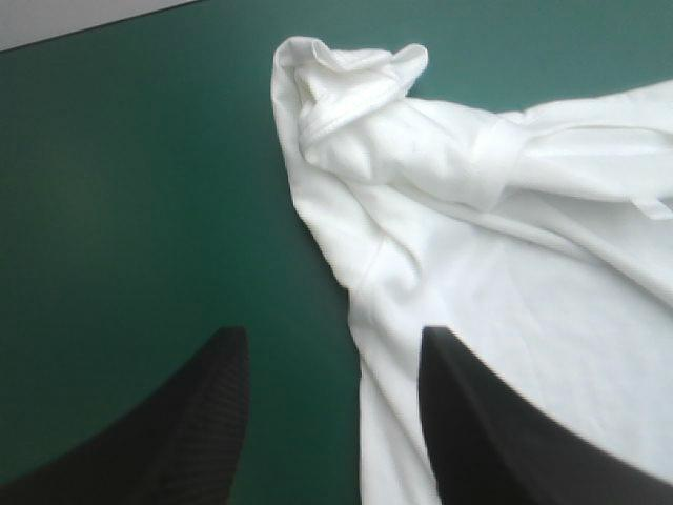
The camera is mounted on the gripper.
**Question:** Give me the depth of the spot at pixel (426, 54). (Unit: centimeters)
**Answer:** approx. 32.9 centimeters

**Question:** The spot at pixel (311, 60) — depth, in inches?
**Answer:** approx. 12.9 inches

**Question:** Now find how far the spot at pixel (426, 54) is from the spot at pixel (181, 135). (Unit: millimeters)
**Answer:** approx. 165 millimeters

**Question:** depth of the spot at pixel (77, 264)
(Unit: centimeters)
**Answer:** approx. 32.1 centimeters

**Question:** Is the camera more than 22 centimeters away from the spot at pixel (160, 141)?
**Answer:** yes

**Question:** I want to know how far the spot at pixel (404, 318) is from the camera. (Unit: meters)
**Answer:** approx. 0.295 meters

